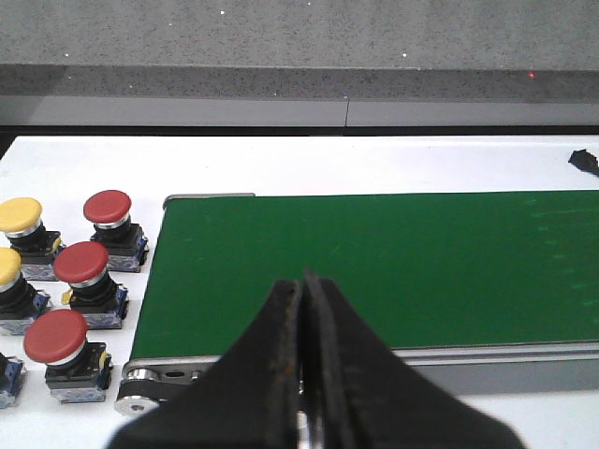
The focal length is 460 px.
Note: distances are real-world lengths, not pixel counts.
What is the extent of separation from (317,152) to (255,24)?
0.191m

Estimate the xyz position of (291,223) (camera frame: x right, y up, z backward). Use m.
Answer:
(-0.007, -0.016, -0.384)

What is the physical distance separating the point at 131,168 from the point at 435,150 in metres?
0.367

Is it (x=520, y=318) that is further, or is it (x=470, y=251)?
(x=470, y=251)

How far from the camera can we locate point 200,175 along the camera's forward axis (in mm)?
530

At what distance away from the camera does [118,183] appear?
517 millimetres

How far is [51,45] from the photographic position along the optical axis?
21.47 inches

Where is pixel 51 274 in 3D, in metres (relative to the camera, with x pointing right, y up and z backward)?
(-0.225, -0.064, -0.418)

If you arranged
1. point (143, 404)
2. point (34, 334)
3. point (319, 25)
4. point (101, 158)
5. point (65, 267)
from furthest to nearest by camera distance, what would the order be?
point (319, 25)
point (101, 158)
point (65, 267)
point (34, 334)
point (143, 404)

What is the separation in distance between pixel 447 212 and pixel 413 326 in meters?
0.122

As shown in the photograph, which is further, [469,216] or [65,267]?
[469,216]

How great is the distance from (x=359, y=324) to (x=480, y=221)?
33.1 centimetres

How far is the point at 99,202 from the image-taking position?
391 millimetres

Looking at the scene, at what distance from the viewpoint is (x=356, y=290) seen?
0.335 meters

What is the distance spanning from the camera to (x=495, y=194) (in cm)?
41.3

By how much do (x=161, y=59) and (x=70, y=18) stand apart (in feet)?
0.582

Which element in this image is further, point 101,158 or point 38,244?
point 101,158

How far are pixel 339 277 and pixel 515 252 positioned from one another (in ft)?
0.465

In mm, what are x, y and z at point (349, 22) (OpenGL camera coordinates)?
(65, 240, -612)

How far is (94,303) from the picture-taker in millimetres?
367

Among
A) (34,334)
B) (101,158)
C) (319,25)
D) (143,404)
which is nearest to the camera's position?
(143,404)

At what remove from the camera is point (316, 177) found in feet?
1.750

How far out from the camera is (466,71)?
52.5 centimetres
